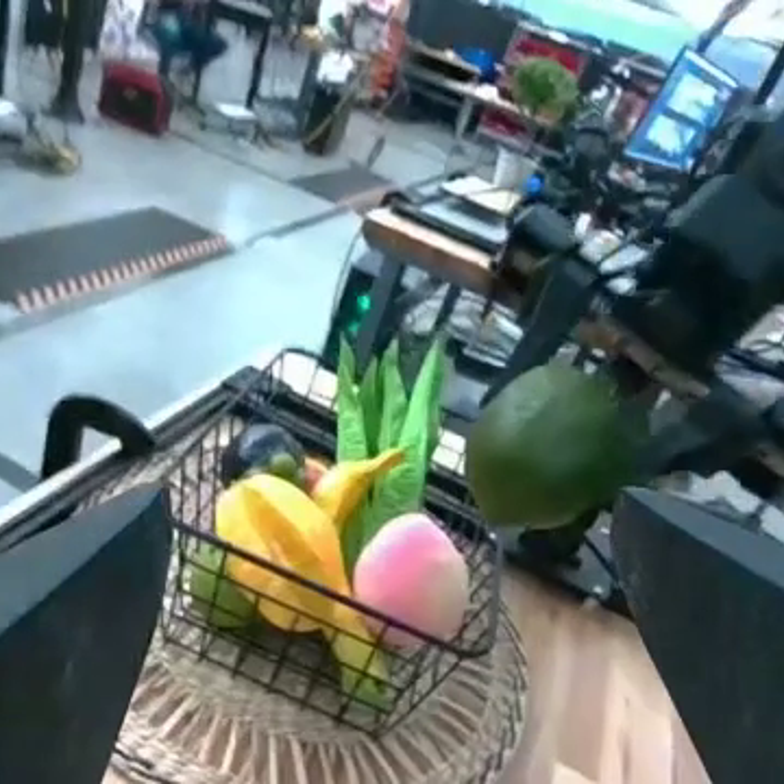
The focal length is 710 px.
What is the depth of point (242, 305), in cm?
297.9
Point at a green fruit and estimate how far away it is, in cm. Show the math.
Position in the image: (225, 606)
Endpoints: (192, 554), (238, 627)
Size in the image = sqrt((238 - 192)^2 + (627 - 554)^2) = 86 px
Physical size: about 6.1 cm
Depth = focal length * physical size / size in the image = 710 * 6.1 / 86 = 50.4 cm
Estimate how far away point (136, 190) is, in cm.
380.2
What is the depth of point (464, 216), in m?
1.848
